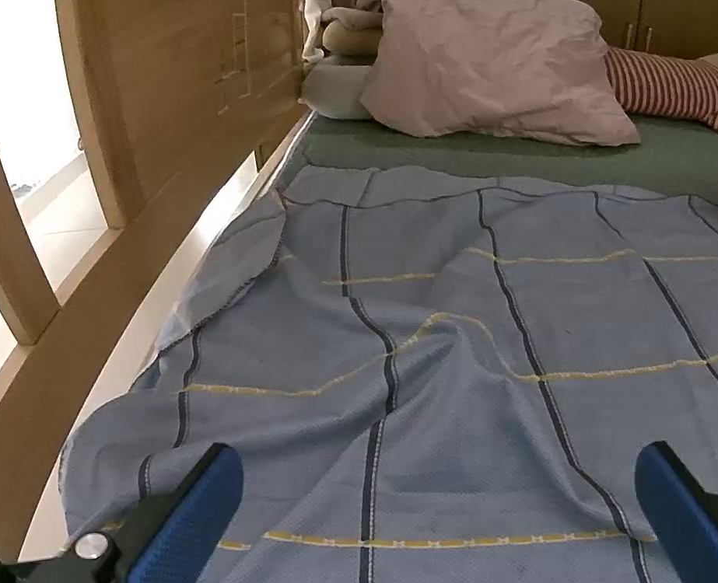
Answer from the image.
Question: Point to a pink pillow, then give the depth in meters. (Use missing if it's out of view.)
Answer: (x=495, y=62), 0.72 meters

